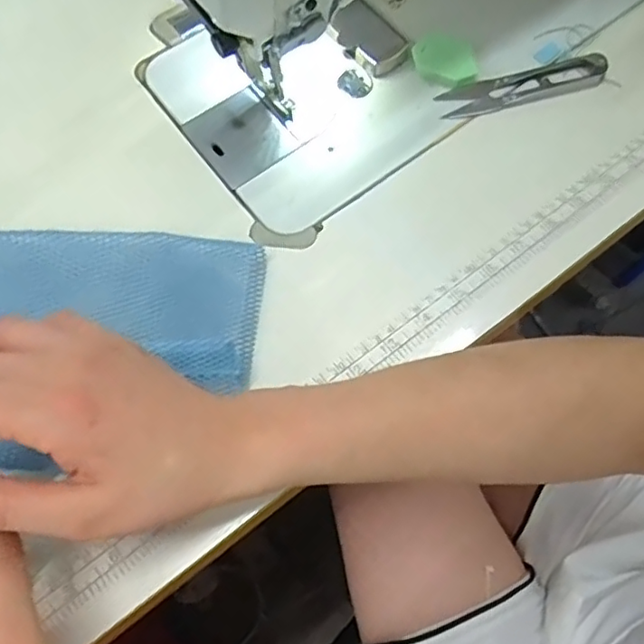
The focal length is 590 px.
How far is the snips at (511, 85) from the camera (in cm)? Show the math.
Opposite edges: (436, 101), (607, 60)
True size ≈ 12.0 cm
Size in pixels = √((607 − 436)² + (101 − 60)²) = 176 px
Depth = focal length × true size ÷ size in pixels = 590 × 12.0 ÷ 176 = 40.2 cm
